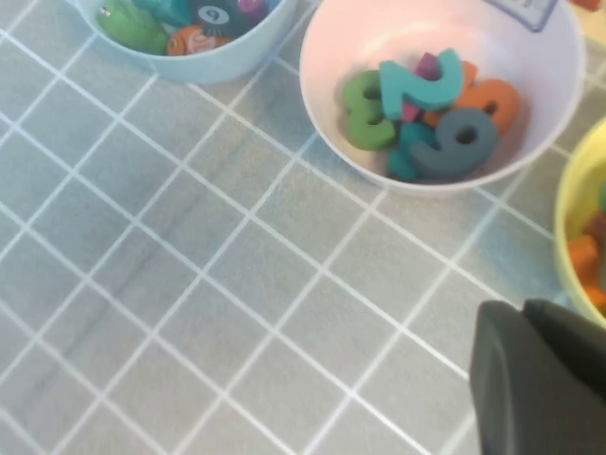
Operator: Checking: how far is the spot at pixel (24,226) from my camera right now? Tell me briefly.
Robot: 31.2 cm from the camera.
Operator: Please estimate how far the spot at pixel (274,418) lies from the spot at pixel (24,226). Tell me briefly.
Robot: 16.9 cm or so.
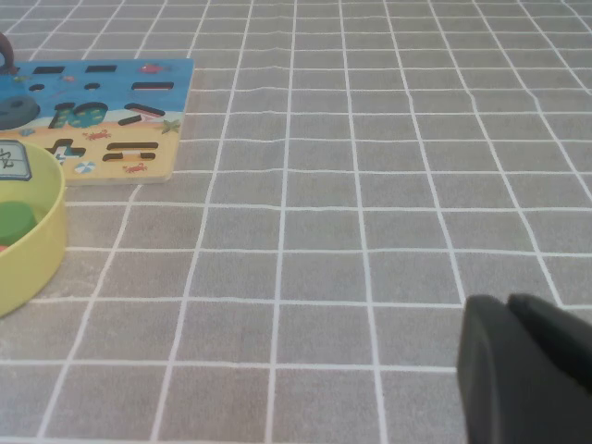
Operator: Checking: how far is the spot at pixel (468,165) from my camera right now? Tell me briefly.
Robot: 37.3 cm from the camera.
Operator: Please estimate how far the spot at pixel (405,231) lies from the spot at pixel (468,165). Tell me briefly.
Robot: 8.3 cm or so.
